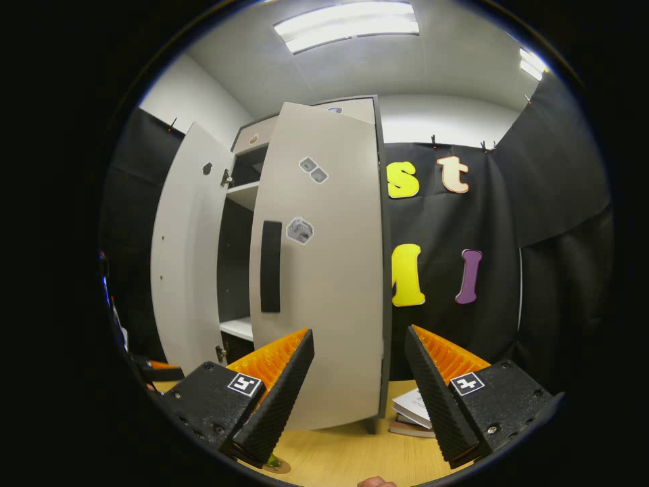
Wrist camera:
Operator: Say the depth of the point at [209, 240]. (Unit: cm) Just the number.
Robot: 52.2
Operator: Any idea how far the point at [257, 313] is from the point at [366, 407], in cm? Just the number.
Robot: 32.5
Operator: Tell me how far it is between the point at [440, 399] and the point at [481, 258]. (Unit: cm) Just the number.
Robot: 98.9
Operator: I want to know how far the point at [440, 399] is from the camera. (Unit: cm) Just the number.
Robot: 5.2
Operator: Please tell me the depth of the point at [260, 256] as seen from the camera. (Unit: cm) Just the number.
Robot: 30.8
Operator: camera to the point at [495, 199] distance pls
(Unit: cm) Just the number.
Robot: 76.8
Operator: How far is the point at [366, 407] from where the picture was taken, in cm? Just the number.
Robot: 28.4
Operator: the depth at the point at [257, 313], in cm? Just the number.
Robot: 29.4
